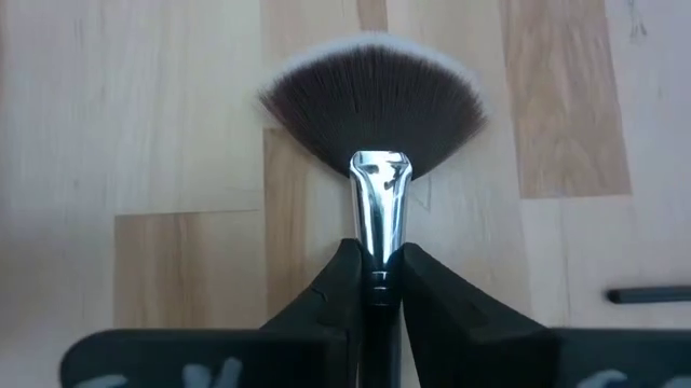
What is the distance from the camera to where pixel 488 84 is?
97 millimetres

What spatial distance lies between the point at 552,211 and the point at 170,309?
0.102 meters

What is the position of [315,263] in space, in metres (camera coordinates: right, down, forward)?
(-0.008, 0.017, 0.087)

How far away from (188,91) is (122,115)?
0.016 m

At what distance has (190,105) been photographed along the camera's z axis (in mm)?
83

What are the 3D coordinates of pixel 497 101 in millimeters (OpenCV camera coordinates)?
(42, -26, 97)

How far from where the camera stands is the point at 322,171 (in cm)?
9.0

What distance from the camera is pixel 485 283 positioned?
0.304 feet

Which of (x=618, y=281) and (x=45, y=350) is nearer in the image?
(x=45, y=350)

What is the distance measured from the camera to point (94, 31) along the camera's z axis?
8.2 cm

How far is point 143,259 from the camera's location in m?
0.079

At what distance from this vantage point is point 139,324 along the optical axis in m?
0.078

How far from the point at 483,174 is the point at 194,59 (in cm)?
7.9

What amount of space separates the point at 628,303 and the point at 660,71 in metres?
0.074

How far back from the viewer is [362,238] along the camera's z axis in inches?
3.47

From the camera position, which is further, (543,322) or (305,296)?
(543,322)

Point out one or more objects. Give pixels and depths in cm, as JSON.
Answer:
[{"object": "fan brush", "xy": [375, 120], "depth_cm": 9.3}]
